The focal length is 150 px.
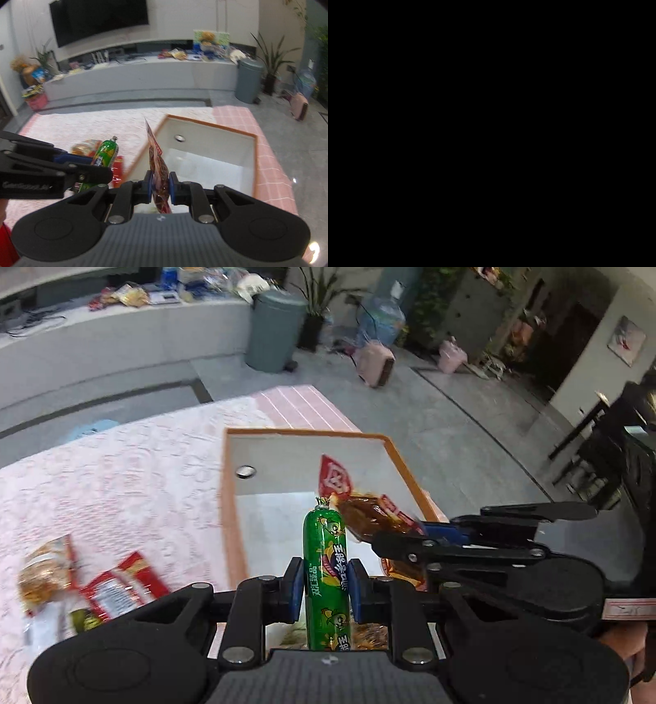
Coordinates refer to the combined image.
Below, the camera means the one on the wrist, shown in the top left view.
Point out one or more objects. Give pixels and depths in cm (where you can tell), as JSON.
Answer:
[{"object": "packet", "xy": [156, 164], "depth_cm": 13.9}, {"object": "sausage stick", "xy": [105, 153]}]

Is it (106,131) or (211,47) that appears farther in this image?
(211,47)

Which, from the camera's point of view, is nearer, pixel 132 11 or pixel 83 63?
pixel 132 11

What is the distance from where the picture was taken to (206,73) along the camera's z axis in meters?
1.366

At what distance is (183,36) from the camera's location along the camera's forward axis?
1.337 metres

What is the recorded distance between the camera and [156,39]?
4.587ft

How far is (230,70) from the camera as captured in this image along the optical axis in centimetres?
129.4

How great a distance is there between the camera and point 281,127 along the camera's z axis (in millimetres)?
1014

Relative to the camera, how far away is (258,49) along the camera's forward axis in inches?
49.86

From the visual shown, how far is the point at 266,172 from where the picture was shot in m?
0.322

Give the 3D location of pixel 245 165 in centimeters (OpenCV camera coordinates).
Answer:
(18.4, 5.9, 30.3)

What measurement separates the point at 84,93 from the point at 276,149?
6.619 feet

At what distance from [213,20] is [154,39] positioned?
66.3 centimetres

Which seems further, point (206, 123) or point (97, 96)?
point (97, 96)

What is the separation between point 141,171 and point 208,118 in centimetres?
30.4

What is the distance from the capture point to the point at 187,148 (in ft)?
1.275

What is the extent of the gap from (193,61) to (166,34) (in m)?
0.445

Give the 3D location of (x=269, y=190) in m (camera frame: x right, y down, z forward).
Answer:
(0.253, 0.122, 0.285)
